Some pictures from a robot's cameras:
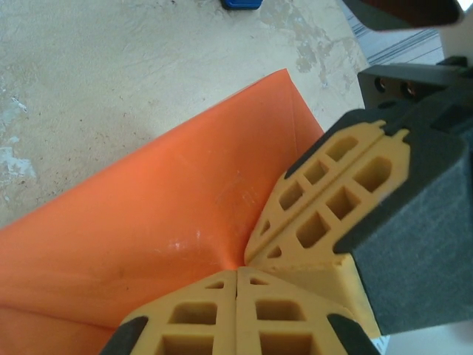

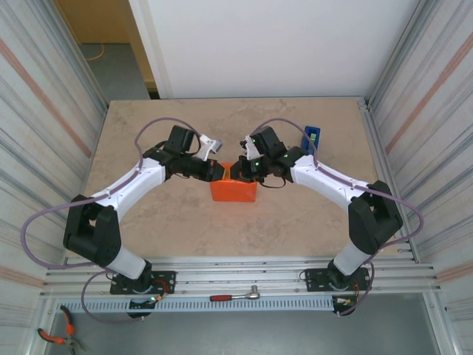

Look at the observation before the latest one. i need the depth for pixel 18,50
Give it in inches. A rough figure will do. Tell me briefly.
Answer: About 8 inches from the camera.
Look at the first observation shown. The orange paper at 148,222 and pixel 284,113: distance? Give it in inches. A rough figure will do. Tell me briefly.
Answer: Just about 3 inches.
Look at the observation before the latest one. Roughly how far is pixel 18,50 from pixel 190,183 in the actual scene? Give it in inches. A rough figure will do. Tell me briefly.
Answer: Estimated: 8 inches.
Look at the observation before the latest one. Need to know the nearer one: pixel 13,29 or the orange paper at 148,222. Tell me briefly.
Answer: Looks like the orange paper at 148,222.
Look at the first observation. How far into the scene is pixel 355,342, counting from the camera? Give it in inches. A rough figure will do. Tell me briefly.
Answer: Roughly 2 inches from the viewpoint.
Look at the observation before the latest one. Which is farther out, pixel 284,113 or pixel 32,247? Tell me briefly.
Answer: pixel 284,113
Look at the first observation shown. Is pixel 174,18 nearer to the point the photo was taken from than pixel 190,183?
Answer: no
